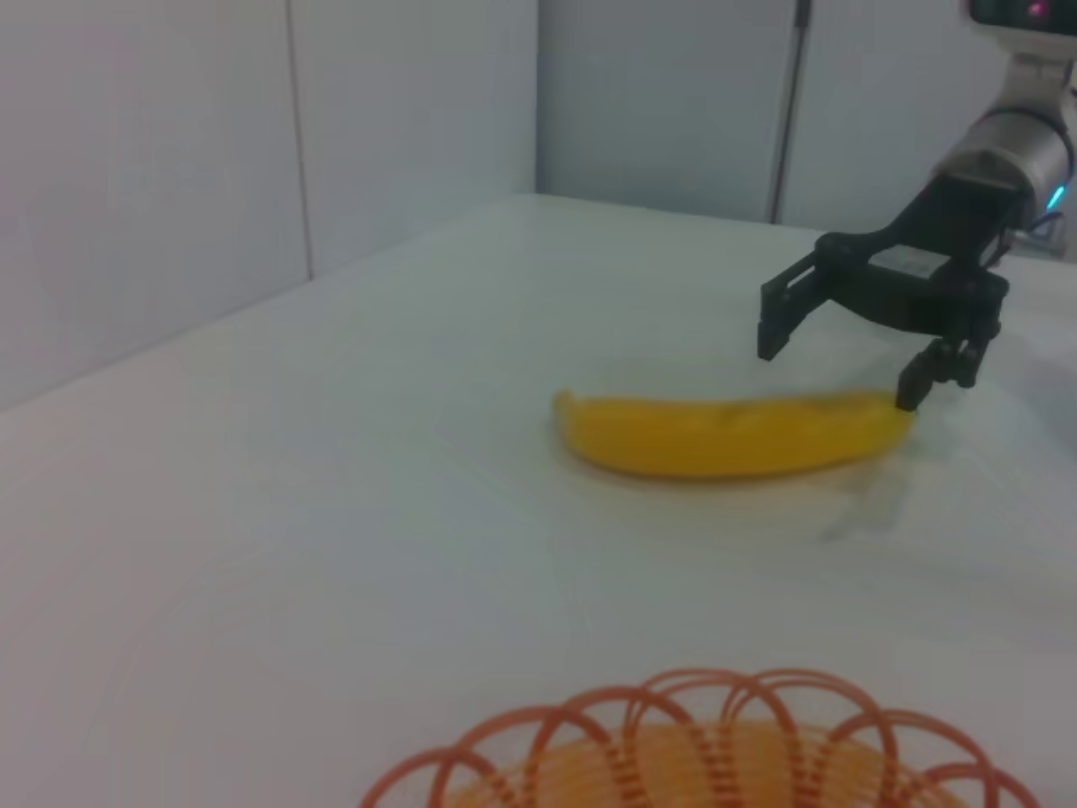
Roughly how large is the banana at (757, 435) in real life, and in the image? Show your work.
Actual size ≈ 17.8 cm
Opposite edges: (561, 435), (906, 435)
Apparent size = 906 - 561 = 345 px
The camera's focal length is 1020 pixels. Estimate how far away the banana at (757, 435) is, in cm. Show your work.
Distance = focal length × actual size / apparent size = 1020 × 17.8 / 345 = 52.6 cm
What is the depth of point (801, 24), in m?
0.935
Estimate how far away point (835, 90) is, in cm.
94.5
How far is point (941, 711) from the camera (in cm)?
35.8
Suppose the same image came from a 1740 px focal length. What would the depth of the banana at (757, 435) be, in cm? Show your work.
Distance = focal length × actual size / apparent size = 1740 × 17.8 / 345 = 89.8 cm
